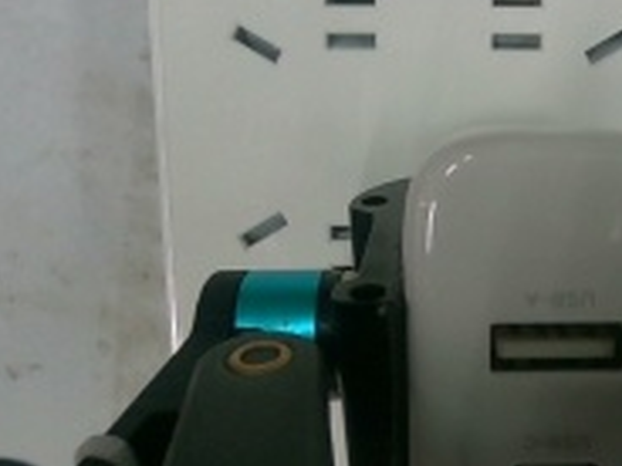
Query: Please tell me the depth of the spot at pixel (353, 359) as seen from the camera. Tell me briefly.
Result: Along the camera's viewing axis, the spot at pixel (353, 359) is 8.8 centimeters out.
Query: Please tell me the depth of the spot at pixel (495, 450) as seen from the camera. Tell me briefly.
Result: Along the camera's viewing axis, the spot at pixel (495, 450) is 8.6 centimeters out.
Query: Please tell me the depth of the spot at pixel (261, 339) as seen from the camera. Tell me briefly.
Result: Along the camera's viewing axis, the spot at pixel (261, 339) is 8.3 centimeters out.
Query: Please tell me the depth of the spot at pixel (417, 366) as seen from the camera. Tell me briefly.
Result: Along the camera's viewing axis, the spot at pixel (417, 366) is 8.8 centimeters out.
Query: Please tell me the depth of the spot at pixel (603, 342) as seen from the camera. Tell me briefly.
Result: Along the camera's viewing axis, the spot at pixel (603, 342) is 8.2 centimeters out.
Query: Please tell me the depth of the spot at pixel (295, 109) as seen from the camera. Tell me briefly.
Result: Along the camera's viewing axis, the spot at pixel (295, 109) is 11.8 centimeters out.
